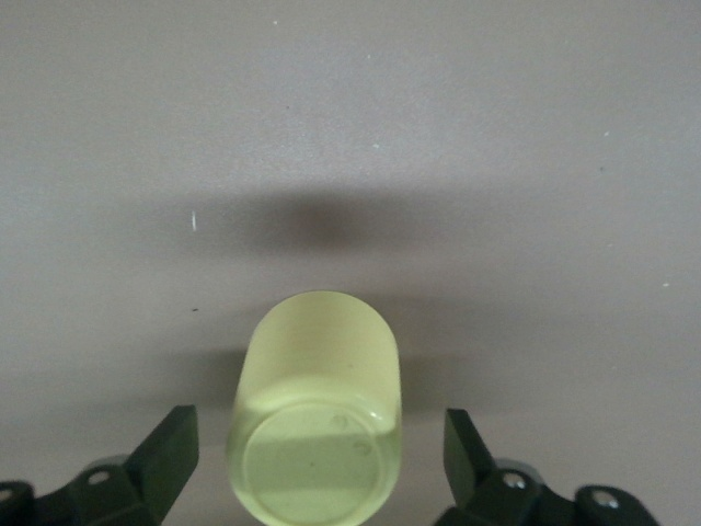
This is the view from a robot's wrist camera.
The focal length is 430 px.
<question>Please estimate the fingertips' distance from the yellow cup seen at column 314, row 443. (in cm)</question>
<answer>3.6 centimetres</answer>
